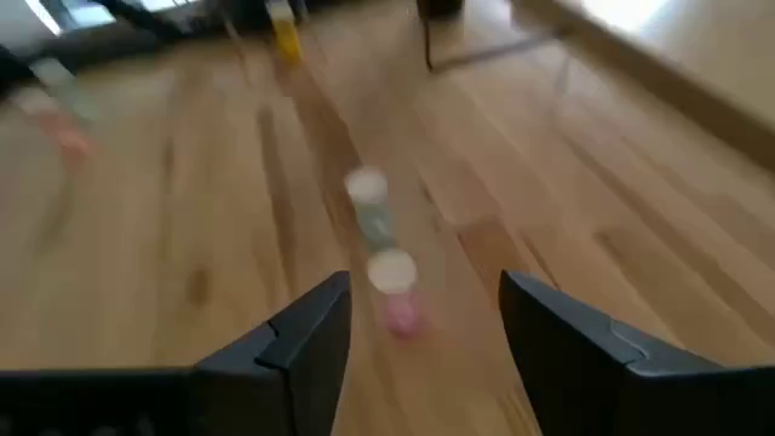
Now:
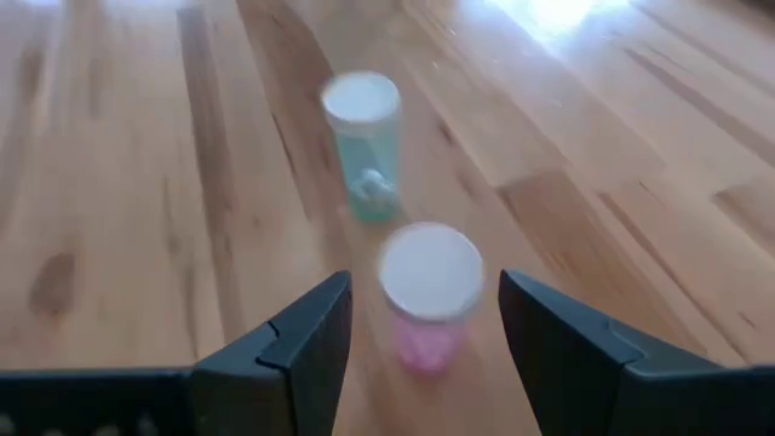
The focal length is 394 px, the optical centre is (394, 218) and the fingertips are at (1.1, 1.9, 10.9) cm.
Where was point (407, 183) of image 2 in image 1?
[398, 228]
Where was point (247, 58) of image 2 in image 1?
[303, 149]
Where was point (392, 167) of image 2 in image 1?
[389, 218]
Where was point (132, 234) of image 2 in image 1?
[237, 257]
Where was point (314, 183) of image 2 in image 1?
[343, 226]
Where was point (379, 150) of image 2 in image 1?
[382, 208]
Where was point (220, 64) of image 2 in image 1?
[285, 152]
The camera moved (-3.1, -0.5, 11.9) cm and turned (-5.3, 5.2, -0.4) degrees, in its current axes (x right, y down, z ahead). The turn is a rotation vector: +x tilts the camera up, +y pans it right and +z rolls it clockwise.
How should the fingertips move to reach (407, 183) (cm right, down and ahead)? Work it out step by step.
In image 1: (398, 228)
Lens distortion: small
With the camera's turn undone = (398, 228) rotated by (5.3, -5.2, 0.4) degrees = (362, 191)
Disparity in x = 362 − 407 = -45 px
Pixels from centre = 362 − 394 = -32 px
Depth = (focal length × move right − pixels from centre × move ahead) ÷ disparity = (394 × (-3.1) − (-32) × 11.9) ÷ (-45) = (-1221.4 − (-380.8)) ÷ (-45) = -840.6 ÷ (-45) = 18.7 cm
Right of the camera = (x − centre x) × depth ÷ focal length = (407 − 394) × 18.7 ÷ 394 = 0.6 cm
Down from the camera = (y − centre y) × depth ÷ focal length = (183 − 218) × 18.7 ÷ 394 = -1.7 cm
From the fingertips = (right, down, depth) − fingertips = (0.6, -1.7, 18.7) − (1.1, 1.9, 10.9) = (-0.5, -3.6, 7.8) cm
Is that point where the fingertips would close? no
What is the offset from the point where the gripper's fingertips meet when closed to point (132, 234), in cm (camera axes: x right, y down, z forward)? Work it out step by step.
In image 1: (237, 257)
Lens distortion: small
With the camera's turn undone = (237, 257) rotated by (5.3, -5.2, 0.4) degrees = (195, 220)
Disparity in x = 195 − 132 = 63 px
Pixels from centre = 195 − 394 = -199 px
Depth = (focal length × move right − pixels from centre × move ahead) ÷ disparity = (394 × (-3.1) − (-199) × 11.9) ÷ 63 = (-1221.4 − (-2368.1)) ÷ 63 = 1146.7 ÷ 63 = 18.2 cm
Right of the camera = (x − centre x) × depth ÷ focal length = (132 − 394) × 18.2 ÷ 394 = -12.1 cm
Down from the camera = (y − centre y) × depth ÷ focal length = (234 − 218) × 18.2 ÷ 394 = 0.7 cm
From the fingertips = (right, down, depth) − fingertips = (-12.1, 0.7, 18.2) − (1.1, 1.9, 10.9) = (-13.2, -1.2, 7.3) cm
Is that point where the fingertips would close? no
